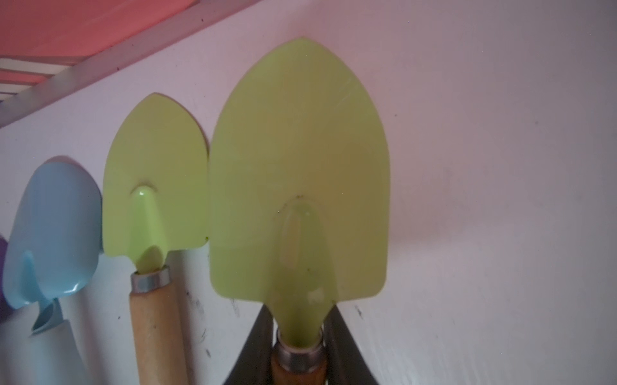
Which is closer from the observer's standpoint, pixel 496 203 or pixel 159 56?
pixel 496 203

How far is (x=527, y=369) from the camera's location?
0.106m

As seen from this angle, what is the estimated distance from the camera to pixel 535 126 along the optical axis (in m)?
0.105

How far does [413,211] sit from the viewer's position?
0.374 feet

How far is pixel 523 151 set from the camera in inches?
4.18

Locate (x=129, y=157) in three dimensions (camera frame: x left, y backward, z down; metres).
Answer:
(0.102, -0.131, -0.020)

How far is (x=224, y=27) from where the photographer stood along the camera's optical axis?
0.133m

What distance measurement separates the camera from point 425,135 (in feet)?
0.371

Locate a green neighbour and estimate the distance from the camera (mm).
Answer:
(155, 173), 126 mm

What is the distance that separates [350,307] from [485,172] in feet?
0.314

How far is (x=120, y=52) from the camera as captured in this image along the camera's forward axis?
0.157 metres

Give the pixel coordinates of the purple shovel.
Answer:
(1, 252)

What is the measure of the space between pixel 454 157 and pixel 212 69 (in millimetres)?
146

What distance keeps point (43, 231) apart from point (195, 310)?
0.343 feet

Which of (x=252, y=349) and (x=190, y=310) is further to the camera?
(x=190, y=310)

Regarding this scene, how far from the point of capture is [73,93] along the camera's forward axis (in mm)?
151

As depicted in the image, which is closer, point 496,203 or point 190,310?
point 496,203

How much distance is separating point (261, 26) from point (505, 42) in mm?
129

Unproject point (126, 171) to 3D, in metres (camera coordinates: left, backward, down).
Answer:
(0.103, -0.130, -0.011)
